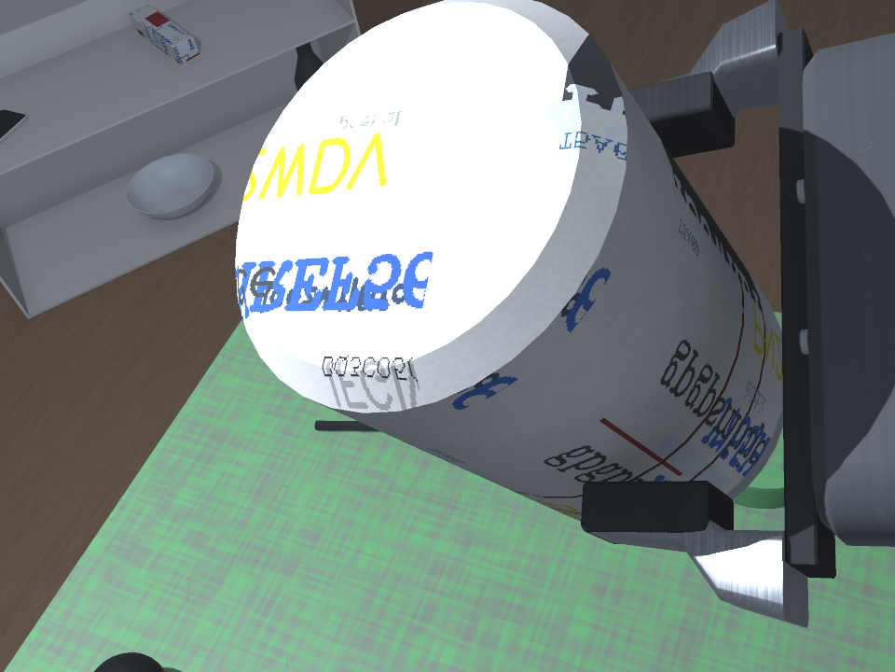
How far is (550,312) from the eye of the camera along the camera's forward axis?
159 millimetres

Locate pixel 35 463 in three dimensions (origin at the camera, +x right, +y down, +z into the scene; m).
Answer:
(-0.717, 0.222, 1.669)

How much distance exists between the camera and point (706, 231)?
20.4 cm

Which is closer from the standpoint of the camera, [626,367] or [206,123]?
[626,367]

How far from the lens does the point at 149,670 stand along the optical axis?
1.800 ft

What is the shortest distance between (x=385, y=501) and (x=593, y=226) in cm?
50.3

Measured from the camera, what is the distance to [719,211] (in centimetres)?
180.9

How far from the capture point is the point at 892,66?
19.9cm

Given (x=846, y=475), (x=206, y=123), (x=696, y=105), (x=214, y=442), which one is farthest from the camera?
(x=206, y=123)

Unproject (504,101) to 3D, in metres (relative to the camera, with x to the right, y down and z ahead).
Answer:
(0.010, -0.042, 0.173)

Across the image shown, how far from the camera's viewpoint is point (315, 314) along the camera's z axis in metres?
0.179

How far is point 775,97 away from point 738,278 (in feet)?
0.157

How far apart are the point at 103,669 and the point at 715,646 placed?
34.8 cm

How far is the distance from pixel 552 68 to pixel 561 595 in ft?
1.511

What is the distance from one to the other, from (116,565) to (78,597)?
0.099ft

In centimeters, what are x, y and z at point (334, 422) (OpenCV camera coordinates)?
(-8.1, 6.1, 68.2)

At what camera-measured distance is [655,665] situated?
54.4 cm

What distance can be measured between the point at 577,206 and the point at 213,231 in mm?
1910

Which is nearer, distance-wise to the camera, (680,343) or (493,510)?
(680,343)

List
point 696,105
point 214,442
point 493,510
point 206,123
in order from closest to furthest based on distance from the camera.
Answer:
1. point 696,105
2. point 493,510
3. point 214,442
4. point 206,123

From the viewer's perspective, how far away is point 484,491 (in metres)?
0.635

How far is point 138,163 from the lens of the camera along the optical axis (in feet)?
7.088

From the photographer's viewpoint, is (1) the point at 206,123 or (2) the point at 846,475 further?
(1) the point at 206,123
